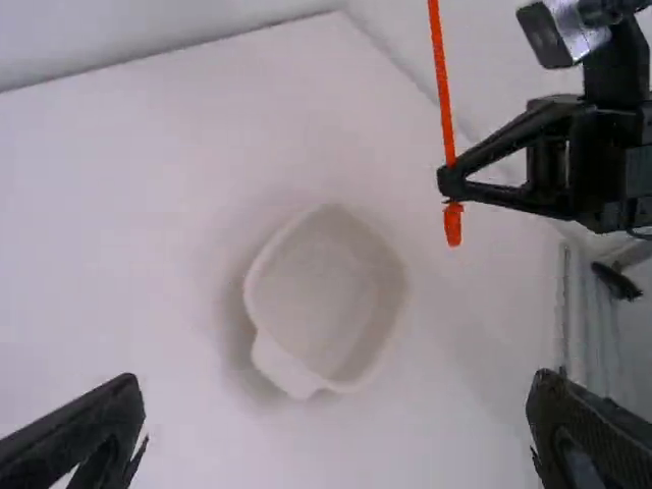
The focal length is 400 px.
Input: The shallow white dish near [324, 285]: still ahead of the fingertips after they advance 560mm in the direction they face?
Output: No
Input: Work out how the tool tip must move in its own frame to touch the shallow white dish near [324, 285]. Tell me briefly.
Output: Go 11mm to the left, 145mm down and 286mm forward.
